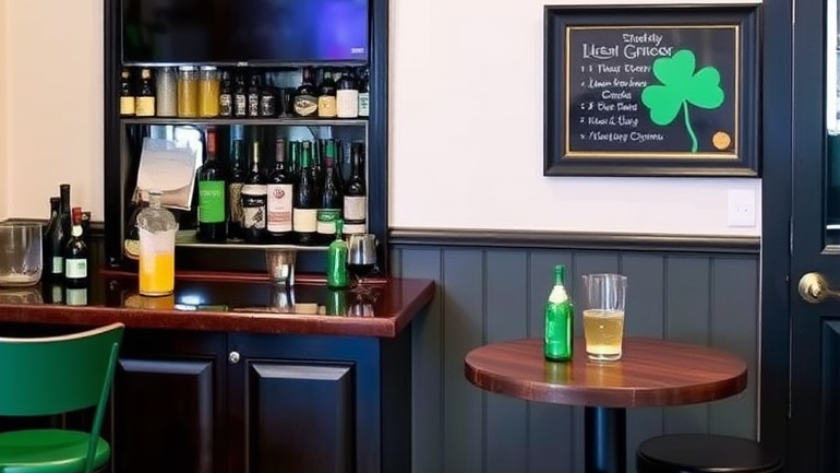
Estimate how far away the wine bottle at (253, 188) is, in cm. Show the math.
Edges: (254, 134), (254, 242)
Physical size: about 33.1 cm
Size in the image = 242 - 134 = 108 px
Focal length: about 1370 px
Depth = focal length * physical size / size in the image = 1370 * 33.1 / 108 = 419.9 cm
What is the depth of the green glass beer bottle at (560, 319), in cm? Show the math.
Edges: (560, 265), (557, 362)
Physical size: about 21.9 cm
Size in the image = sqrt((560 - 557)^2 + (362 - 265)^2) = 97 px
Depth = focal length * physical size / size in the image = 1370 * 21.9 / 97 = 309.3 cm
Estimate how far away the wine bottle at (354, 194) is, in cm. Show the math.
Edges: (354, 144), (354, 233)
Physical size: about 26.9 cm
Size in the image = 233 - 144 = 89 px
Depth = focal length * physical size / size in the image = 1370 * 26.9 / 89 = 414.1 cm
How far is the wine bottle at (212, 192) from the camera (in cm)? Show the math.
Edges: (212, 128), (212, 241)
Physical size: about 34.8 cm
Size in the image = 241 - 128 = 113 px
Depth = focal length * physical size / size in the image = 1370 * 34.8 / 113 = 421.9 cm
